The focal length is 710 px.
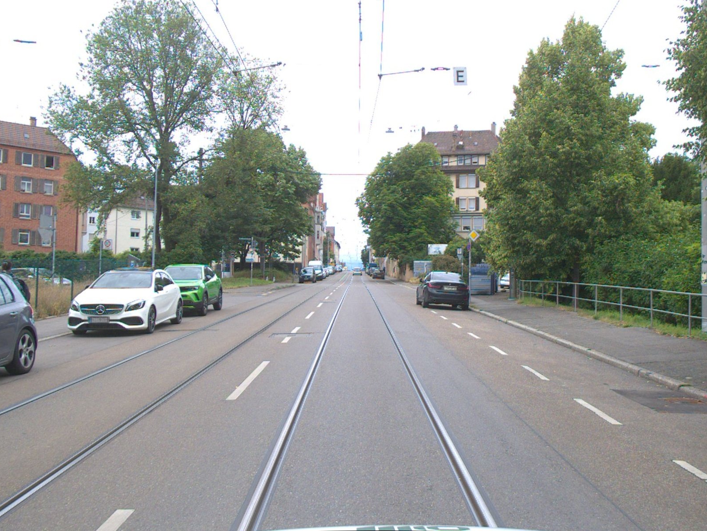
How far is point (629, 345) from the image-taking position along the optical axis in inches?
552

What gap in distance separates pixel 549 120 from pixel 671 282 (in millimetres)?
8717

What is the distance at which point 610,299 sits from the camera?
75.6 feet

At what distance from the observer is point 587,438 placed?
22.0 feet

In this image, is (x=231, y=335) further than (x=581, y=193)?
No

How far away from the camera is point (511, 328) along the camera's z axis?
19.3m

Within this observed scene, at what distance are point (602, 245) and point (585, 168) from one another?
3078mm

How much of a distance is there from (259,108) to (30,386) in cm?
4407

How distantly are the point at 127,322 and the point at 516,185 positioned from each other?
53.3 ft

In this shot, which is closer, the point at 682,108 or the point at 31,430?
the point at 31,430

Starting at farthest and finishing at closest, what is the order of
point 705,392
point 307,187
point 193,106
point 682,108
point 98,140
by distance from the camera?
point 307,187 → point 193,106 → point 98,140 → point 682,108 → point 705,392

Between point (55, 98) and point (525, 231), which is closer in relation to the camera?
point (525, 231)

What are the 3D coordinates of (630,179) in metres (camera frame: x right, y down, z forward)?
(8.99, -2.64, 22.85)

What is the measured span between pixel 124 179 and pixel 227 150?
695 centimetres

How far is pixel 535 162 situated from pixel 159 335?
14.9 metres

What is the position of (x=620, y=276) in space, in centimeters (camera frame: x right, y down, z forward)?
(853, 33, 2255)

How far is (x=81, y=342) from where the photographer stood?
1507 cm

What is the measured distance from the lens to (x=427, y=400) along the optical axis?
825cm

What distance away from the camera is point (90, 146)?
54.6 metres

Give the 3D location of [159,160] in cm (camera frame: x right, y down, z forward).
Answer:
(-1396, -721, 5186)

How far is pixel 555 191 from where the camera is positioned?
24.9 metres

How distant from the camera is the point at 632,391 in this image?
9.65 metres

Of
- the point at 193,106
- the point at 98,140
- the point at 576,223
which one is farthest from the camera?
the point at 193,106
